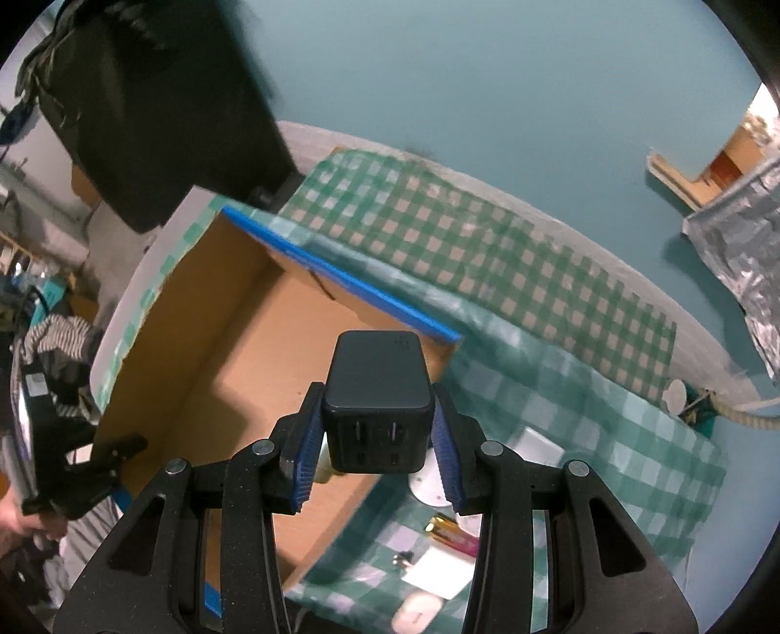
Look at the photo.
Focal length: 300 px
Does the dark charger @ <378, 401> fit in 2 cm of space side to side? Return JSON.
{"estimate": false}

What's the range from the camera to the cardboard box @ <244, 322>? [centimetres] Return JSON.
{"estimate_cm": 31.3}

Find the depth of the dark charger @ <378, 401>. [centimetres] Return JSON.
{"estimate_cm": 9.2}

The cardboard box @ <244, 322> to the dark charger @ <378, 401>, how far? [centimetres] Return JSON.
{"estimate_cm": 26.6}

